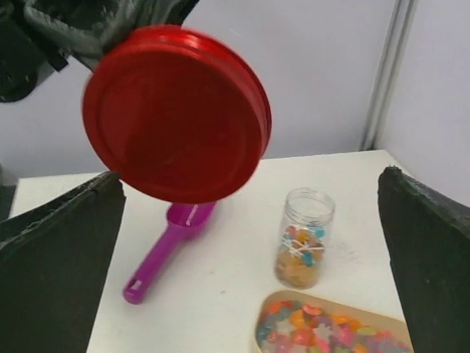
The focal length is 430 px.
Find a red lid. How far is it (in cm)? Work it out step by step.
Location: (174, 107)
Edges: (97, 67), (258, 164)
Size in the image = sqrt((258 - 97)^2 + (164 - 67)^2) = 188 px
True size ≈ 6.0 cm
Depth = focal length * true size / size in the image = 430 * 6.0 / 188 = 13.7 cm
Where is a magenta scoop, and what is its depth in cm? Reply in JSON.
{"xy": [186, 215], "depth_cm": 62.6}
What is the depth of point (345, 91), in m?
0.885
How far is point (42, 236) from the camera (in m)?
0.091
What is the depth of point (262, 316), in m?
0.487
